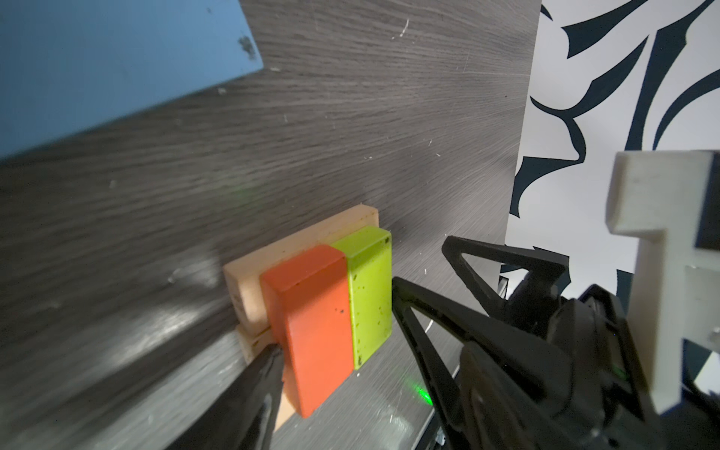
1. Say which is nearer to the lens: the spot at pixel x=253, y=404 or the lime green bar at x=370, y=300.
spot at pixel x=253, y=404
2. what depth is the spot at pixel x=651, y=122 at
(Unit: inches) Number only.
14.0
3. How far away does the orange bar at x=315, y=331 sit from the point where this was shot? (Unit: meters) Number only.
0.095
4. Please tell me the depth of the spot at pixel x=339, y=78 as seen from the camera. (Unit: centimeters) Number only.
11.6
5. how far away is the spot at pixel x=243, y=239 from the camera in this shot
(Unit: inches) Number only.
3.8
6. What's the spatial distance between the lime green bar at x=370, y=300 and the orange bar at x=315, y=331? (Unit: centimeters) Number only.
3.0
